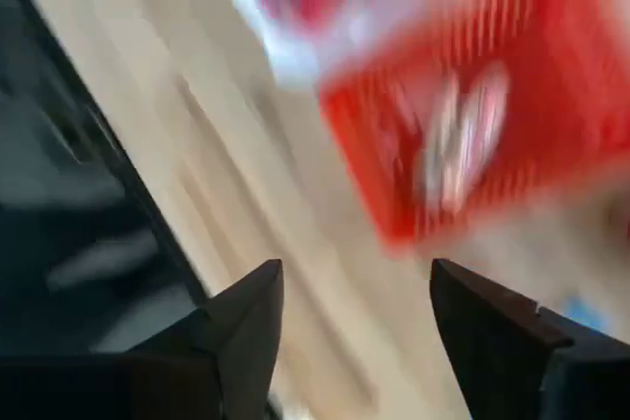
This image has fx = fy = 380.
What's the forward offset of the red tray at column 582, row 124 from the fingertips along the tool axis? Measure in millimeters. 135 millimeters
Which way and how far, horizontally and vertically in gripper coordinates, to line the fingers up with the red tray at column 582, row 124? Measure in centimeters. 14.3 centimeters to the right, then 2.5 centimeters up
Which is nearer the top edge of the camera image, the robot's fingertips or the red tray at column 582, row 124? the red tray at column 582, row 124
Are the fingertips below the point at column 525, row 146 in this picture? yes
